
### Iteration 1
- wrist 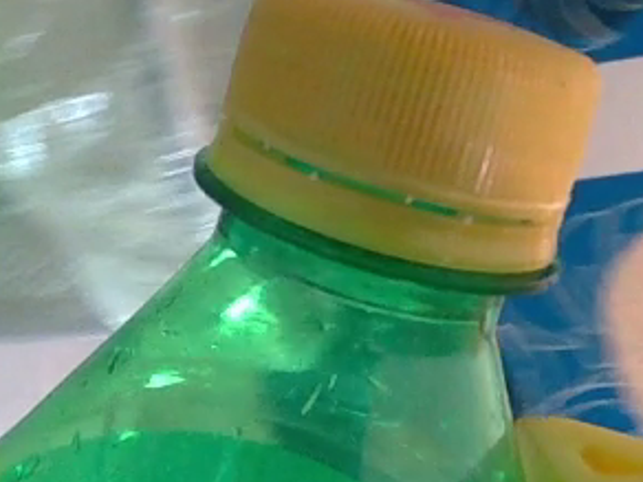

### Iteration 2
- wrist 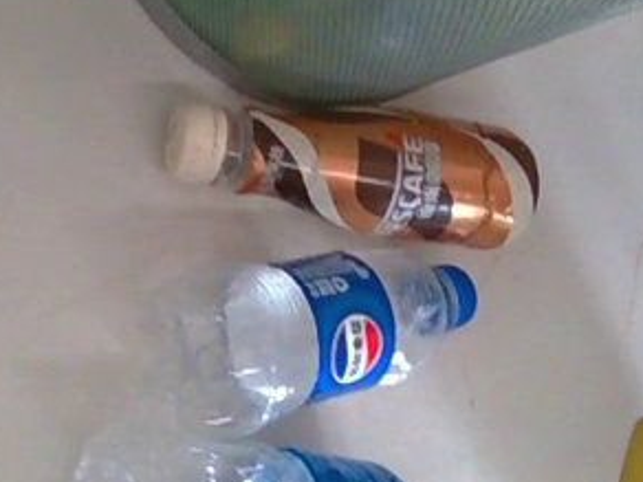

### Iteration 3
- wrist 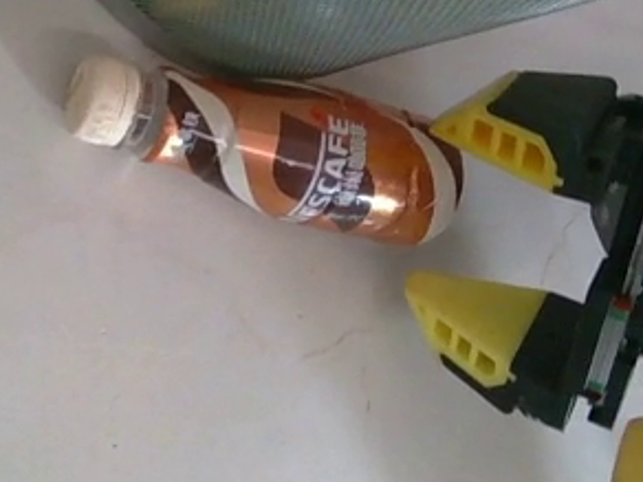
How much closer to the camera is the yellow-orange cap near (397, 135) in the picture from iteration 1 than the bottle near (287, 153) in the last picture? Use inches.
10.1 inches
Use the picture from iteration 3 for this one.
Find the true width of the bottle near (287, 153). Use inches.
2.0 inches
